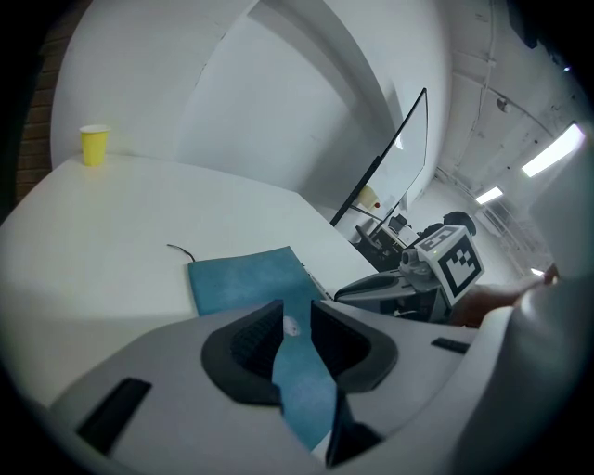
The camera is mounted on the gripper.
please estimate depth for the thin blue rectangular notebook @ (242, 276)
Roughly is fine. 0.16 metres
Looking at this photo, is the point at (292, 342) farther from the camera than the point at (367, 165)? No
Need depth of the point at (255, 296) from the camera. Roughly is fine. 0.15 metres
